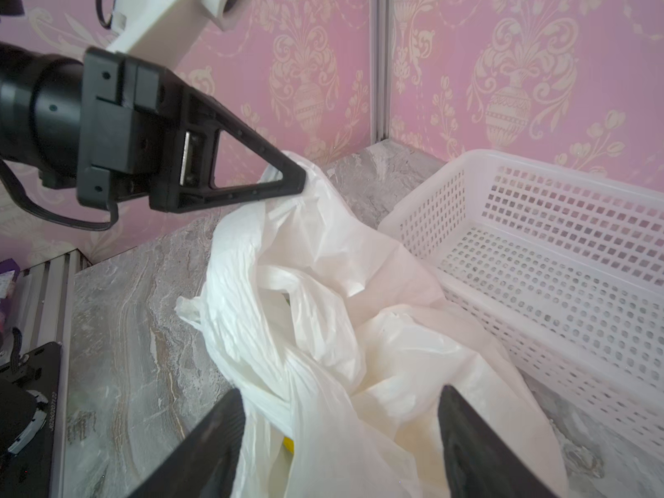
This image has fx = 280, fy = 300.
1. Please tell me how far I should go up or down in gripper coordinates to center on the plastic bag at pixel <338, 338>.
Down by 3.1 cm.
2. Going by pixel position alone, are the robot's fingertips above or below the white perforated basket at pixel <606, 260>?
Below.
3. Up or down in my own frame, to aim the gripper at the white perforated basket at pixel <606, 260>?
Down.
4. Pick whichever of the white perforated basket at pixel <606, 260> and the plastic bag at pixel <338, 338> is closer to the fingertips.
The plastic bag.
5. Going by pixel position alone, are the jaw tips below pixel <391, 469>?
No.
